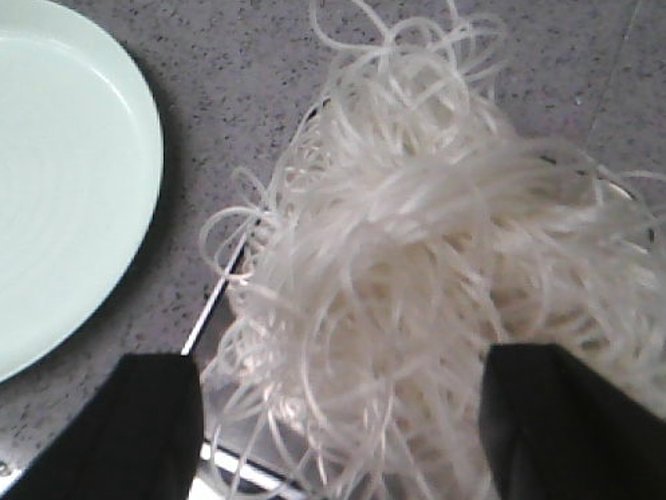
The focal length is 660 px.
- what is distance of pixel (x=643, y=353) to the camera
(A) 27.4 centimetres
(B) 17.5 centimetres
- B
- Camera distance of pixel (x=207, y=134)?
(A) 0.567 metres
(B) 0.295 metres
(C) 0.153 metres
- B
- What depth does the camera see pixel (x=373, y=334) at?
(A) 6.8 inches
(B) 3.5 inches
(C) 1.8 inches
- A
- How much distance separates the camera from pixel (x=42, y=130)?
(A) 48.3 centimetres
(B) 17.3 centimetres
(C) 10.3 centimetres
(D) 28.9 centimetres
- D
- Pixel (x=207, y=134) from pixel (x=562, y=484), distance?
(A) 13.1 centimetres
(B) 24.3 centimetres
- B
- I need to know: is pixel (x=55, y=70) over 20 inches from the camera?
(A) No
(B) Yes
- A
